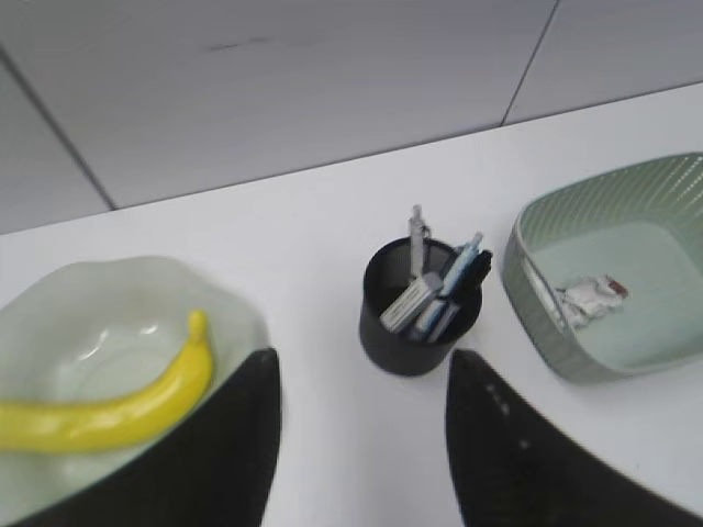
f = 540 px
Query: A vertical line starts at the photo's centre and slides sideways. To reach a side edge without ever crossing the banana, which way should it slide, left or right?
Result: right
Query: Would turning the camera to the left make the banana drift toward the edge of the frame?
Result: no
